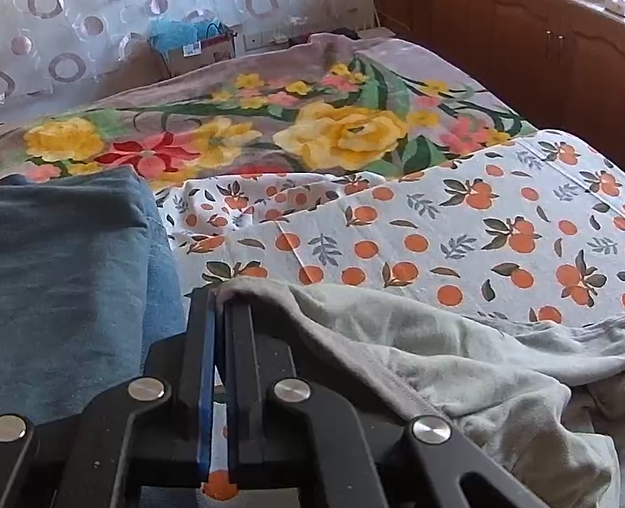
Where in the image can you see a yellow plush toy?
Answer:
I don't see the yellow plush toy anywhere in the frame.
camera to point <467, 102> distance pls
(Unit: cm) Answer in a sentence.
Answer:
From where the picture was taken, point <467, 102> is about 107.8 centimeters away.
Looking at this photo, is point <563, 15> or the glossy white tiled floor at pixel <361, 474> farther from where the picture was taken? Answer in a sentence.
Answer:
I don't see any glossy white tiled floor in this image.
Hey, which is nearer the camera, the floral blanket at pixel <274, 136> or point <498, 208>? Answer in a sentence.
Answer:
Looking at the floral blanket at pixel <274, 136> and point <498, 208>, what sits nearer the lens is point <498, 208>.
